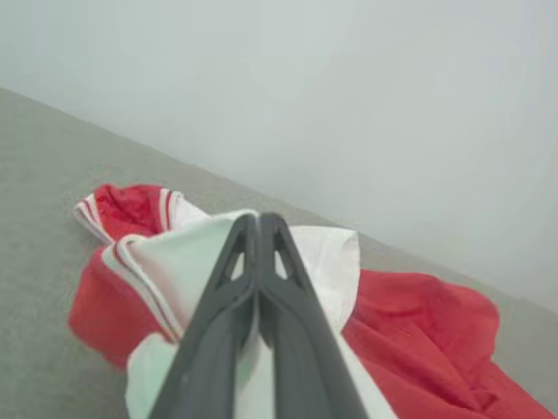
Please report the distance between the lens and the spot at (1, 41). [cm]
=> Roughly 51.0 centimetres.
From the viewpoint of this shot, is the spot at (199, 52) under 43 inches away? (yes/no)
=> yes
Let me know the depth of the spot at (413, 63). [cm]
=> The depth is 58.3 centimetres.
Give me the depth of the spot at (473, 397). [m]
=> About 0.289 metres.
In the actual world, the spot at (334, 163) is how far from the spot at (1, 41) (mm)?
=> Around 494 millimetres, point to point.
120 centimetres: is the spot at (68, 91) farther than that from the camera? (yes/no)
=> no
